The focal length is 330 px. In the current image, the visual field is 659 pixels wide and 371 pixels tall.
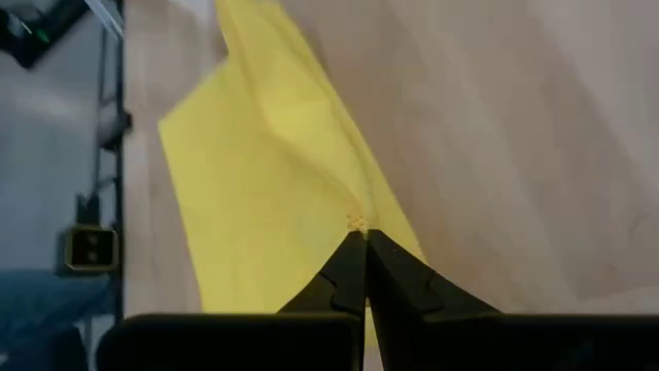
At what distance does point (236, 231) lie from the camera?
281mm

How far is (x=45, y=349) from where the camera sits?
2.997 feet

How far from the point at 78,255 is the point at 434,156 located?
338 millimetres

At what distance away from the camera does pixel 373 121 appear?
244 millimetres

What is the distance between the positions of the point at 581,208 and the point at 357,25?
205mm

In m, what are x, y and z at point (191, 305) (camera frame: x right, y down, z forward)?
(-0.123, 0.104, 0.293)

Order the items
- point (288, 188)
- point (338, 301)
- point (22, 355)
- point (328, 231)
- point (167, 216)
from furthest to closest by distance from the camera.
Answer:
point (22, 355)
point (167, 216)
point (288, 188)
point (328, 231)
point (338, 301)

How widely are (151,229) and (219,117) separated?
136 mm

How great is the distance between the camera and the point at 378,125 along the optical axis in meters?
0.241

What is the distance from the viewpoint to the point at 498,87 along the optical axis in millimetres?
206

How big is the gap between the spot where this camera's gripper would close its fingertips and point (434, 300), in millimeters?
48

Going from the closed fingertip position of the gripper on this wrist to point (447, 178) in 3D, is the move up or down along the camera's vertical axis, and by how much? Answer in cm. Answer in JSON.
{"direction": "up", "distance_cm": 2.4}

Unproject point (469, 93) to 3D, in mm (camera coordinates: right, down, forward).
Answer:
(89, -61, 214)

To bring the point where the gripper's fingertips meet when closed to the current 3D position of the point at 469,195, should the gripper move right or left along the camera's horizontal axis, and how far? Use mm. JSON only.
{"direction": "right", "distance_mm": 72}

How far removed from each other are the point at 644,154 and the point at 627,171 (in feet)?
0.036

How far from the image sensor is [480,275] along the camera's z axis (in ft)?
0.617

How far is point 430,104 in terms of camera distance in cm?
22.5

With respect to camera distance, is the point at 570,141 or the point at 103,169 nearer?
the point at 570,141

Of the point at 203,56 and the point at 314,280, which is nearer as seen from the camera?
the point at 314,280

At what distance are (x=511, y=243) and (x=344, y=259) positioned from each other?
0.141 m

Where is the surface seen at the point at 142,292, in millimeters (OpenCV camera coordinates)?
(-186, 103, 328)

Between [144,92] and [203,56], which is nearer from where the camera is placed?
[203,56]

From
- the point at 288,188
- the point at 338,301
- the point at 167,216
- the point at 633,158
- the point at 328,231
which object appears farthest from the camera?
the point at 167,216

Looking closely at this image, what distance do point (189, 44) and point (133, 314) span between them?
0.297 meters

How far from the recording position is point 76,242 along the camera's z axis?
1.056 ft

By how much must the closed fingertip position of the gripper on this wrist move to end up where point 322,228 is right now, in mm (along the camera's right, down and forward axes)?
(-16, 11, 133)

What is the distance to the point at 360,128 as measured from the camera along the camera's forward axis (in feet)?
0.810
